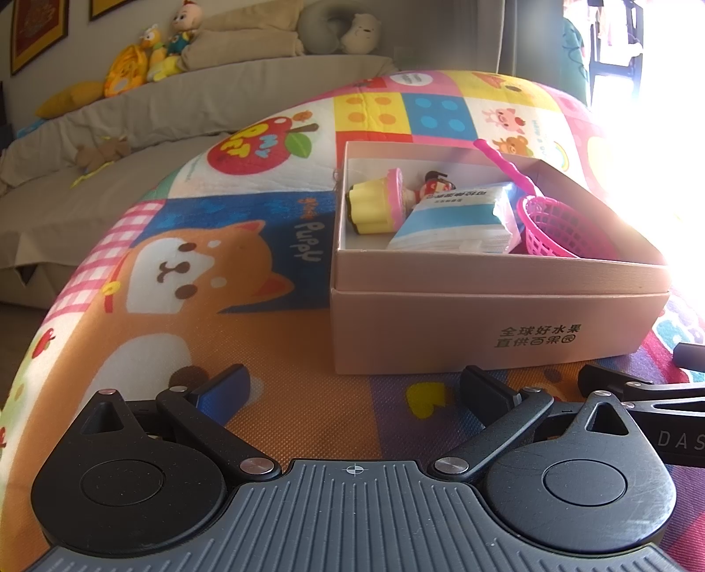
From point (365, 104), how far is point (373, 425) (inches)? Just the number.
16.5

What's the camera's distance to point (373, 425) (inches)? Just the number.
5.4

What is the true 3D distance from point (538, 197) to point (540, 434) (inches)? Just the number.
6.6

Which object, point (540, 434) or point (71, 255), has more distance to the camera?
point (71, 255)

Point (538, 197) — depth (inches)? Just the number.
7.6

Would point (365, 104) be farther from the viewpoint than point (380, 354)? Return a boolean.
true

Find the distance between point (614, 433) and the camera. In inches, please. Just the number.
2.6

